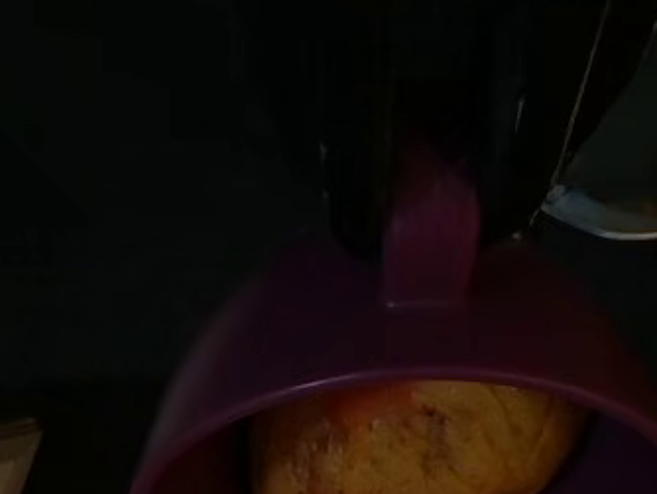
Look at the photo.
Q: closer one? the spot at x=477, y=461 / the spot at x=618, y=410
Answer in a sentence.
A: Of the spot at x=477, y=461 and the spot at x=618, y=410, the lower depth value goes to the spot at x=618, y=410.
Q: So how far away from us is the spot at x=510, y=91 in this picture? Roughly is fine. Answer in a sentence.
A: Looking through the camera, the spot at x=510, y=91 is about 7 cm away.
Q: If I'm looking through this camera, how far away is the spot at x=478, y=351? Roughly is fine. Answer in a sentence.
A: The camera is separated from the spot at x=478, y=351 by 9 cm.
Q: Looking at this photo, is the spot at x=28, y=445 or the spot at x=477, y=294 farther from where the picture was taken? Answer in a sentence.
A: Checking the spot at x=28, y=445 against the spot at x=477, y=294, the farther from the camera turns out to be the spot at x=28, y=445.
